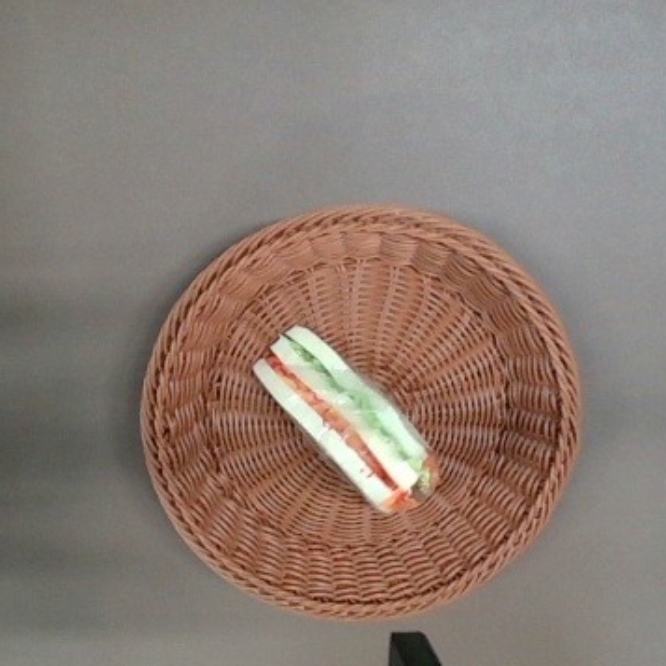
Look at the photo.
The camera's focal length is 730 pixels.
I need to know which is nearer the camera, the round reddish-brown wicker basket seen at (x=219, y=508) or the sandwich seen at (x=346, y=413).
the sandwich
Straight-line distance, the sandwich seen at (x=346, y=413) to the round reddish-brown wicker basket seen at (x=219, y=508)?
about 14.0 cm
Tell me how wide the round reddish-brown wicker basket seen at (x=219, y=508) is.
about 29.2 cm
